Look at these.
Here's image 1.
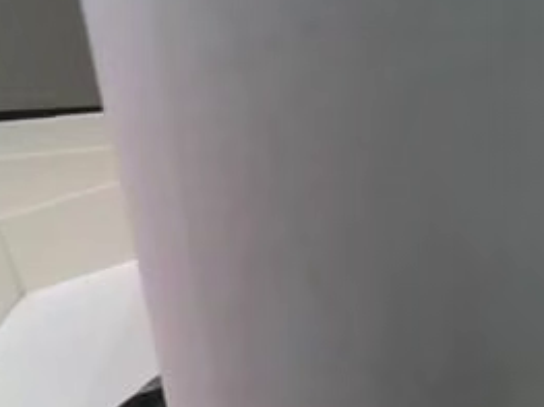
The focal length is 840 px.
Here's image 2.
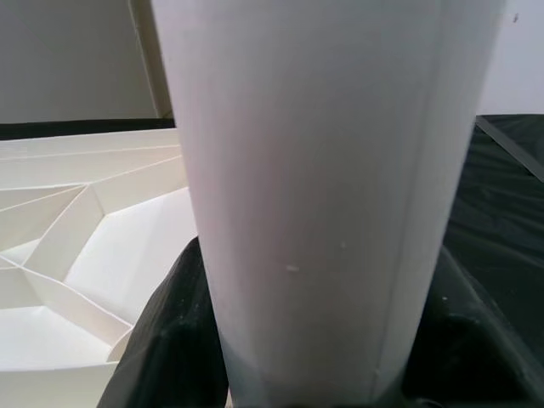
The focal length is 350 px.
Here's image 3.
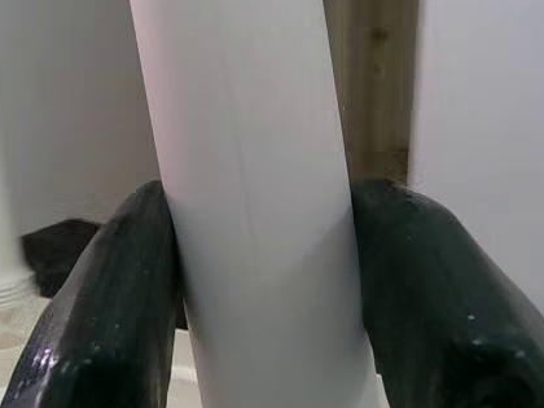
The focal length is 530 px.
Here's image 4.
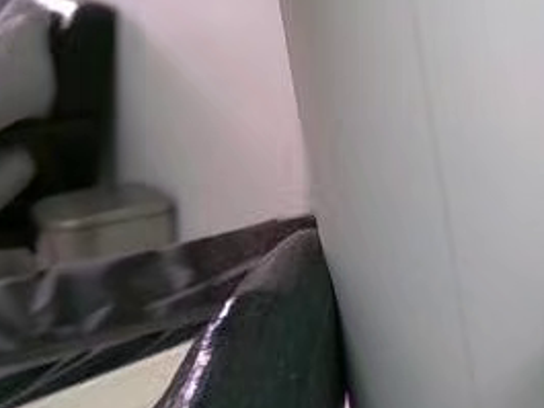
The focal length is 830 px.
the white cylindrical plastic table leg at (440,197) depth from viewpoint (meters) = 0.08
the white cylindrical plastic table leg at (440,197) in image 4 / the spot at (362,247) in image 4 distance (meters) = 0.01
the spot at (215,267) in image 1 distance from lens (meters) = 0.05
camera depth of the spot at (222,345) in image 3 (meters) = 0.09
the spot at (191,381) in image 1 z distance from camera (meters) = 0.06
